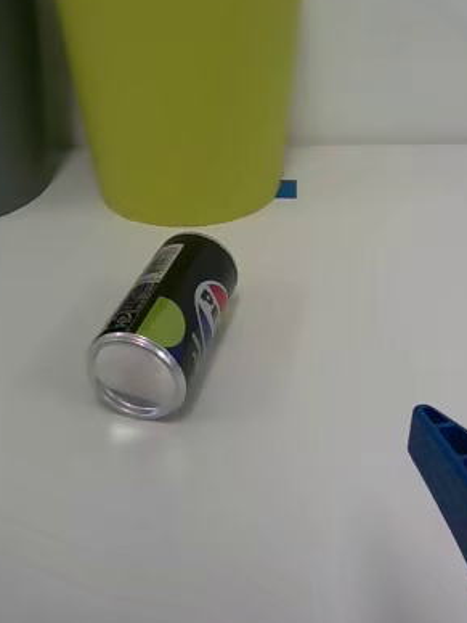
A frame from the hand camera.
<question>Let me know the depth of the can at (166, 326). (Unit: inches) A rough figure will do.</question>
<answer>That's 12 inches.</answer>
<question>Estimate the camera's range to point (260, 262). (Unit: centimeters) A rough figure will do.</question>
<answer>About 45 centimeters.</answer>
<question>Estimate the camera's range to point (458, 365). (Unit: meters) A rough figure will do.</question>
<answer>The camera is 0.36 meters from point (458, 365).</answer>
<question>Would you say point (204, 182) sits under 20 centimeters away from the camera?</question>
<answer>no</answer>
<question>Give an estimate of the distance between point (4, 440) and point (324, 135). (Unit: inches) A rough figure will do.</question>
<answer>Close to 18 inches.</answer>
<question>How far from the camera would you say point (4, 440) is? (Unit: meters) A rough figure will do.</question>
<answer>It's 0.31 meters away.</answer>
